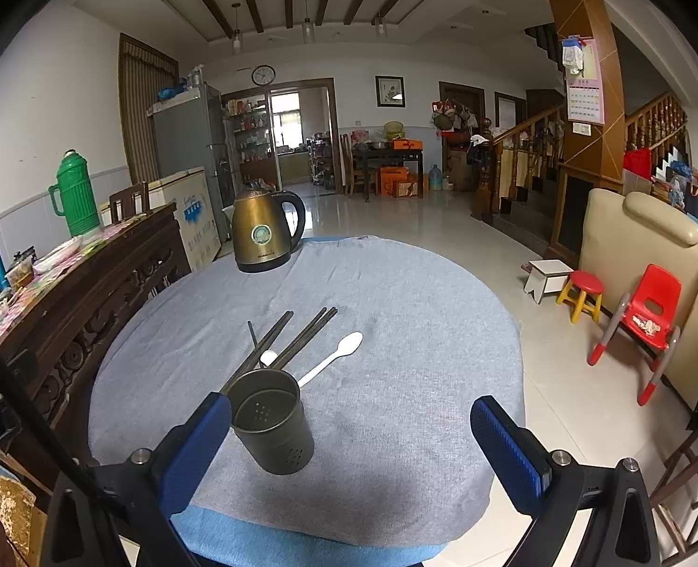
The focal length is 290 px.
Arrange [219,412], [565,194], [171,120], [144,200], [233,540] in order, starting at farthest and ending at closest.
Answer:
[171,120]
[565,194]
[144,200]
[233,540]
[219,412]

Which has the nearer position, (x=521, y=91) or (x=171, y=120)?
(x=171, y=120)

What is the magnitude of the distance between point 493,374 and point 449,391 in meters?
0.08

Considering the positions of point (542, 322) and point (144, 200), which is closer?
point (144, 200)

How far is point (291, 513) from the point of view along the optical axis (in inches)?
8.57

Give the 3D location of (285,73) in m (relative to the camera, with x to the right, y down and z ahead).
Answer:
(-0.979, -3.366, 3.607)

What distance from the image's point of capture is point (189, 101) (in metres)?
2.16

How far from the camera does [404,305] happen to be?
54.5 cm

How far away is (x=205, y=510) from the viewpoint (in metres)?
0.21

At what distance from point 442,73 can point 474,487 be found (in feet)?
18.41

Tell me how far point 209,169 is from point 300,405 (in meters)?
2.98

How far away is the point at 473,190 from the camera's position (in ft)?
14.23

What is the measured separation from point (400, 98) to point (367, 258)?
4.62 m

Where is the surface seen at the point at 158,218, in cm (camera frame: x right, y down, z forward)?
(-64.0, -23.5, 80.7)

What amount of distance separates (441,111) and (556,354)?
15.196 ft

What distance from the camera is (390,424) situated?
1.040 feet

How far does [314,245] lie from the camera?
856 millimetres

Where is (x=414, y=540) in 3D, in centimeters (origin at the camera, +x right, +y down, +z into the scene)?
(6.4, 24.2, 18.8)

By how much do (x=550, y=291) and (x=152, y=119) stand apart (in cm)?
382.8

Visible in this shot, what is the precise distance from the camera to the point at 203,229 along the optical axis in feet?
7.36

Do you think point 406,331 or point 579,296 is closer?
point 406,331

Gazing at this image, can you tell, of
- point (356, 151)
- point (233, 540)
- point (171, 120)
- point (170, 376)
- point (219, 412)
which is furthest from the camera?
point (356, 151)

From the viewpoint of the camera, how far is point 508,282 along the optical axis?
5.886ft
